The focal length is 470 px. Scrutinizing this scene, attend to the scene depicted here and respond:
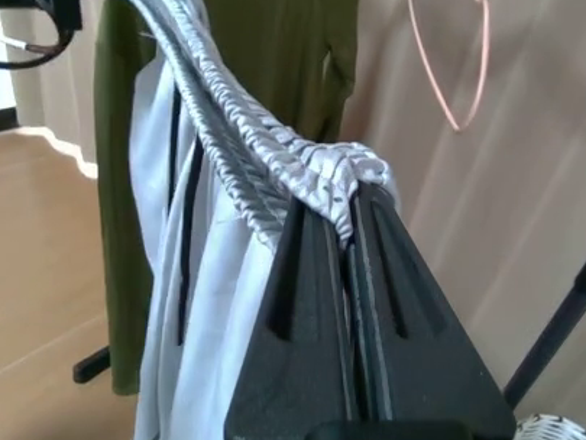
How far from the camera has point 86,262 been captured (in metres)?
1.295

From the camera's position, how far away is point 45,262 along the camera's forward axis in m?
1.280

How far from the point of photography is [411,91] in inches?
28.41

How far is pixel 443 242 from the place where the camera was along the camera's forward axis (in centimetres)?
82.7

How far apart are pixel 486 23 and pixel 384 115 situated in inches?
8.26

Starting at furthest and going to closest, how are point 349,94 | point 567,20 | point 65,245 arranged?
point 65,245, point 349,94, point 567,20

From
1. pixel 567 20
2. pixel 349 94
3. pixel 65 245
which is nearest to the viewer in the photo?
pixel 567 20

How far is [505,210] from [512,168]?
74mm

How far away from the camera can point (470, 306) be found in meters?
0.864

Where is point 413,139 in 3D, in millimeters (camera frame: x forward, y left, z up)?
(762, -197, 132)

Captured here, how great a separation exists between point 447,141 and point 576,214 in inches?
8.56

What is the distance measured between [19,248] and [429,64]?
118.2cm

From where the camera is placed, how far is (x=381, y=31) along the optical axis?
69.8cm

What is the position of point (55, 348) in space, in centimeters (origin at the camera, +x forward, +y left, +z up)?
(110.0, 55.2, -29.9)

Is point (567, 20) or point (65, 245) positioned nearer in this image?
point (567, 20)

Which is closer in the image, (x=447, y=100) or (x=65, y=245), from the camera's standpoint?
(x=447, y=100)

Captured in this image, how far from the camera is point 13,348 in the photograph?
1.087 metres

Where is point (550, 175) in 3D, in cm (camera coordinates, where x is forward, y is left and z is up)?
(67.1, -37.7, 6.4)

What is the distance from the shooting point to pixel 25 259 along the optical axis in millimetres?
1276

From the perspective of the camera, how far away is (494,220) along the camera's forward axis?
0.754 meters

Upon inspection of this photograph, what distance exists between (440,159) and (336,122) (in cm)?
18.8

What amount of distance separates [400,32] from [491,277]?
1.447 ft

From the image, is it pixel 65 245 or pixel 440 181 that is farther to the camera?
pixel 65 245
